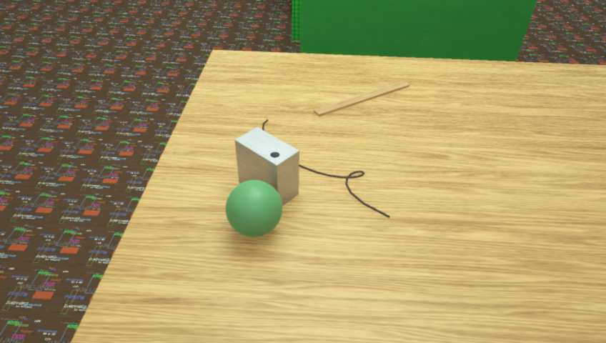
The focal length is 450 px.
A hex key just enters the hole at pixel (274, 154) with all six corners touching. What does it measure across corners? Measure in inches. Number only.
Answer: 0.5
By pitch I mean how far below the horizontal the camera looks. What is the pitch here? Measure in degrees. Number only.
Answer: 40
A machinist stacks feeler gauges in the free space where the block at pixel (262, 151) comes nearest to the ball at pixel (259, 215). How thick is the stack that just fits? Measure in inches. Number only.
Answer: 0.4
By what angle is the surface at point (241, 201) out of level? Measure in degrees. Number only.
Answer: 37
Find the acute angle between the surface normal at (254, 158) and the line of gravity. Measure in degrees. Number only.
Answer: 90
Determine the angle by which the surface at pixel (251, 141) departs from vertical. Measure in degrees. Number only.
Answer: 90
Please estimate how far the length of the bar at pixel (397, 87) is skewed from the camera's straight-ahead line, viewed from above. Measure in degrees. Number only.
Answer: 57
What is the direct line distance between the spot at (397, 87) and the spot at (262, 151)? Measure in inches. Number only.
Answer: 15.8
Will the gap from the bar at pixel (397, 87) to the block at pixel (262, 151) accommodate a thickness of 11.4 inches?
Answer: no
